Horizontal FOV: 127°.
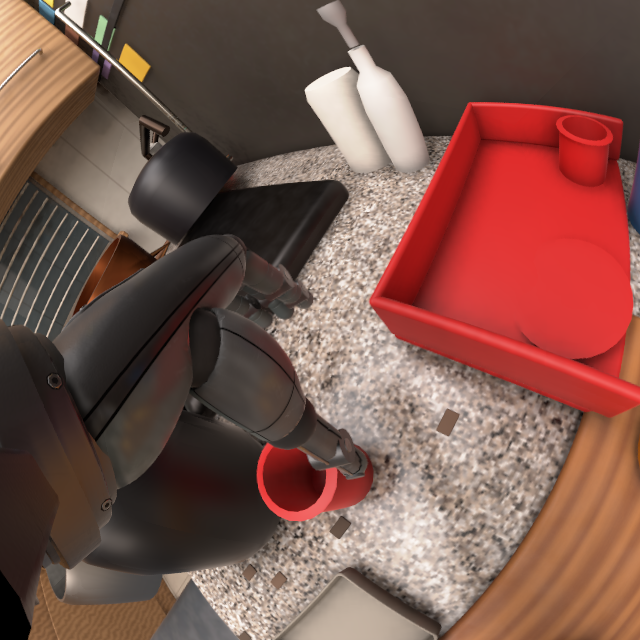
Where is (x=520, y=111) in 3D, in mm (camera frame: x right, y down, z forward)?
(304, -316, 280)

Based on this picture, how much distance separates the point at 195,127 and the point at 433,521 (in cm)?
124.8

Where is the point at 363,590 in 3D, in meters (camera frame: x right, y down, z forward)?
(0.042, 0.264, 0.191)

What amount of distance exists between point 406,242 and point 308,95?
0.36 meters

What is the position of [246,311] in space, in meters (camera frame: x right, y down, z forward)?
(-0.058, -0.007, 0.224)

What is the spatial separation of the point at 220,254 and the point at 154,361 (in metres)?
0.06

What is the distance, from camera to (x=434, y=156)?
448 millimetres

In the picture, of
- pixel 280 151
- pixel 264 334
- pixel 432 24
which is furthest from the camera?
pixel 280 151

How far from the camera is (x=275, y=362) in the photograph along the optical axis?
97 mm

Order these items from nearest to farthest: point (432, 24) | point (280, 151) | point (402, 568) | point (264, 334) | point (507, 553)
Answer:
point (264, 334)
point (507, 553)
point (402, 568)
point (432, 24)
point (280, 151)

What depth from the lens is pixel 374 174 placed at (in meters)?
0.51

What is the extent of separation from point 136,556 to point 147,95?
3.508 feet

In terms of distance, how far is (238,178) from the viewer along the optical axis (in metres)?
0.90

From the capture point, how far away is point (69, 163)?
850 millimetres

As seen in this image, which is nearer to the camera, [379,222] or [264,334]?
[264,334]

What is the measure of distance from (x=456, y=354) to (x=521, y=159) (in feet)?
1.12

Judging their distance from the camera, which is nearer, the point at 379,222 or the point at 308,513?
the point at 308,513

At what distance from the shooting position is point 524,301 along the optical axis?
0.25 metres

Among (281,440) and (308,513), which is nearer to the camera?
(281,440)

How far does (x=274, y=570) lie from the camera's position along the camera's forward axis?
26.5 cm

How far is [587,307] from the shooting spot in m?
0.20

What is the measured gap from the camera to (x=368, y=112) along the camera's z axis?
0.38 m

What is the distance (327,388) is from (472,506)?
221 mm
